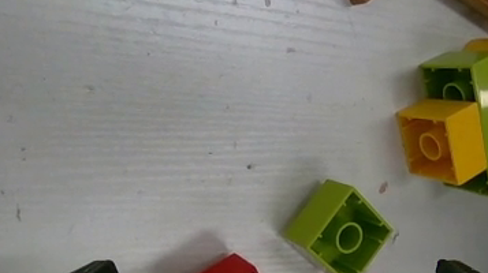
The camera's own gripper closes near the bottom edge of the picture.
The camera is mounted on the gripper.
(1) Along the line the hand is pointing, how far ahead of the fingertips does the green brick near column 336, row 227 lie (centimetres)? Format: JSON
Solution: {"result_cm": 5.0}
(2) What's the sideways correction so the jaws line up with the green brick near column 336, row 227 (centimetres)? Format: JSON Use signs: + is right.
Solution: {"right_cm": 2.3}
